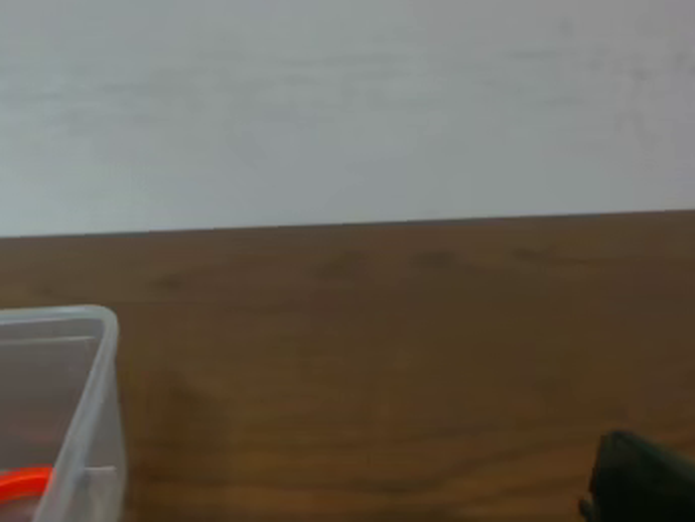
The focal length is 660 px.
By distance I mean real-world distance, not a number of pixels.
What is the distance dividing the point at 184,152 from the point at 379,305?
23.3cm

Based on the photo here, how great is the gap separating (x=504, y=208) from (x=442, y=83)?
0.450 feet

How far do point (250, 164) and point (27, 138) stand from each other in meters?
0.208

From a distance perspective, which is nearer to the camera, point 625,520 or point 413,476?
point 625,520

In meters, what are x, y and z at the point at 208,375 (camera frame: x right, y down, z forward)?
(-0.093, 0.076, 0.429)

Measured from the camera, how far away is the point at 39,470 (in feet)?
1.109

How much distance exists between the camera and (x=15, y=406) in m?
0.331

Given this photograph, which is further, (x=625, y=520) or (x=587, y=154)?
(x=587, y=154)

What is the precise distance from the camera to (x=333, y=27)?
547 mm

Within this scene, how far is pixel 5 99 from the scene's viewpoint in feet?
1.811

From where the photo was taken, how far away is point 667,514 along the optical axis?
8.4cm

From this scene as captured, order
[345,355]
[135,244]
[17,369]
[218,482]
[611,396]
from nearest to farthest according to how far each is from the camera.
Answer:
1. [17,369]
2. [218,482]
3. [611,396]
4. [345,355]
5. [135,244]

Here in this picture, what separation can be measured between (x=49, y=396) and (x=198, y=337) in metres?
0.147

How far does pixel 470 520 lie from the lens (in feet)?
1.069

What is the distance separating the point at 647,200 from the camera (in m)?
0.645

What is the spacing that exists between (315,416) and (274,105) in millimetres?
295

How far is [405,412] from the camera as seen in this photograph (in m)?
0.396

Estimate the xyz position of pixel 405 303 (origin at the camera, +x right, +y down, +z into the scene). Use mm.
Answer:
(43, 32, 508)

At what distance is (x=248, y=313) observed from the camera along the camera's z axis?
495mm

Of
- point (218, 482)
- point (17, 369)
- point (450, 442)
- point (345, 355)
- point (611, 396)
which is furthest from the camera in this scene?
point (345, 355)

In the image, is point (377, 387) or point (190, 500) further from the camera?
point (377, 387)

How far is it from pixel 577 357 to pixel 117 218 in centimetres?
41.9

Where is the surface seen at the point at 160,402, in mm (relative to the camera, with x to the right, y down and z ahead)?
(-119, 89, 403)
